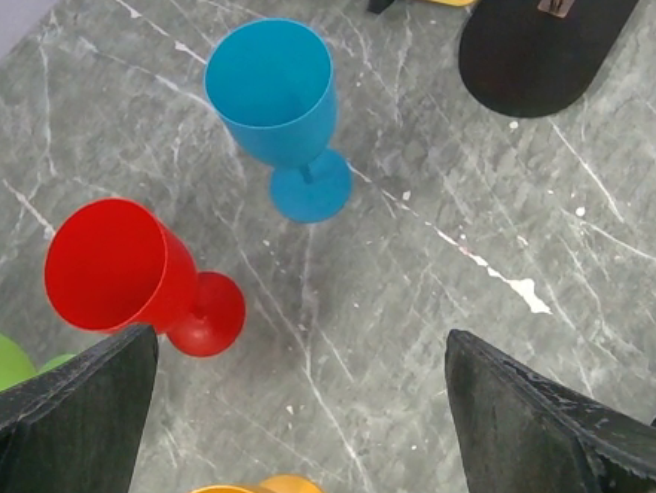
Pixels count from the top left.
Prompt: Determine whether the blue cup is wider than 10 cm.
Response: Nope

